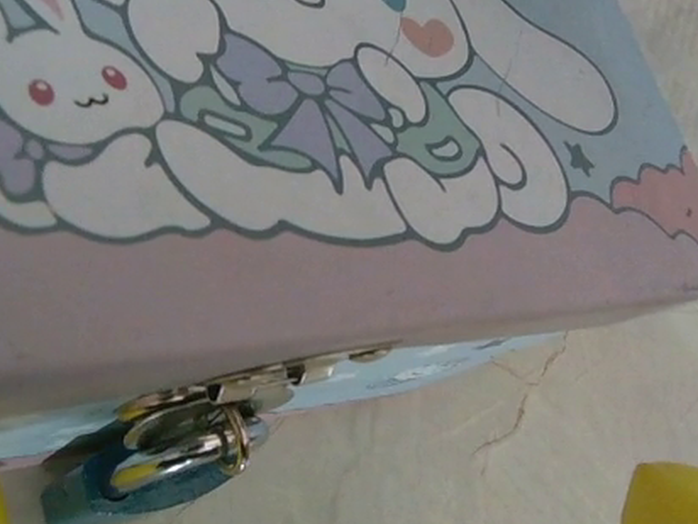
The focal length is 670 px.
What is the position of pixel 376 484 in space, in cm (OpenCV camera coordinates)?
(0.6, 4.8, 14.5)

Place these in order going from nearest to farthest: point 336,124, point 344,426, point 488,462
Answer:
point 336,124, point 344,426, point 488,462

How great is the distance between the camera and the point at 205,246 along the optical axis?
2.12 inches

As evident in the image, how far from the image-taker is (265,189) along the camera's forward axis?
0.061 m

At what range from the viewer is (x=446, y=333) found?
0.071 metres

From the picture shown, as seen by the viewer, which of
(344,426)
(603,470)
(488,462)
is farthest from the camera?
(603,470)

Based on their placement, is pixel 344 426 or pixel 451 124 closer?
pixel 451 124

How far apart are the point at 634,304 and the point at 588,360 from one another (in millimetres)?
125

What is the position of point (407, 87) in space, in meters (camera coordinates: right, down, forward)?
(0.007, -0.021, 0.079)

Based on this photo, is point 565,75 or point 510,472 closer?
point 565,75

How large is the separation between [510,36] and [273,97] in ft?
0.159

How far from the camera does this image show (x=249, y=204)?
5.9 cm

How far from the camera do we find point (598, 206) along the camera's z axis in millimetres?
94

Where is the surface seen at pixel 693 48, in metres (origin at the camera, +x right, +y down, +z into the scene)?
(0.202, -0.126, 0.398)

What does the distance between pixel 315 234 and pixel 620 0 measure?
36.0 centimetres

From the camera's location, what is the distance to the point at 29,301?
44 mm

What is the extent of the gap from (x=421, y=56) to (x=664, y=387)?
18.8cm

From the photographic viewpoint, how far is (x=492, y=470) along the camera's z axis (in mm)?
166

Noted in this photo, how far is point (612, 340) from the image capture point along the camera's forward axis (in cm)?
22.1

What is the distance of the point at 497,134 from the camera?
0.086 meters

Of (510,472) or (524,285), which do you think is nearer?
(524,285)

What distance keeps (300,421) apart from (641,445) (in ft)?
0.403

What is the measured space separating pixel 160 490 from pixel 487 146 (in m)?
0.066
